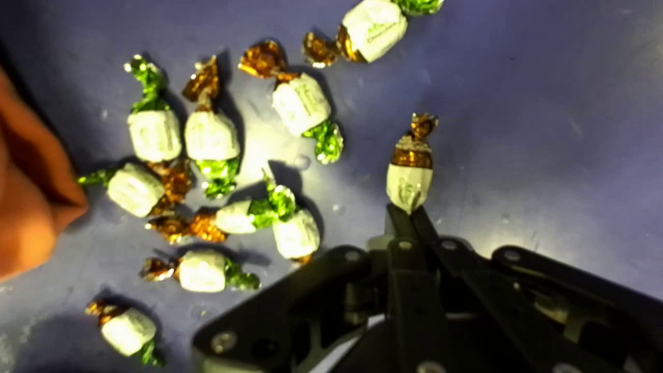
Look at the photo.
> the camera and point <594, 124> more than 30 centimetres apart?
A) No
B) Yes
A) No
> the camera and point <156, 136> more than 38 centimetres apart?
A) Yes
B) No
B) No
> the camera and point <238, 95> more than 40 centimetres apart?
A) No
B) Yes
A) No
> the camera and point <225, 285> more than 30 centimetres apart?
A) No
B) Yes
A) No
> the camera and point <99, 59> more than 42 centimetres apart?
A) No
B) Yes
A) No
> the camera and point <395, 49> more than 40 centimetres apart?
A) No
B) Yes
A) No
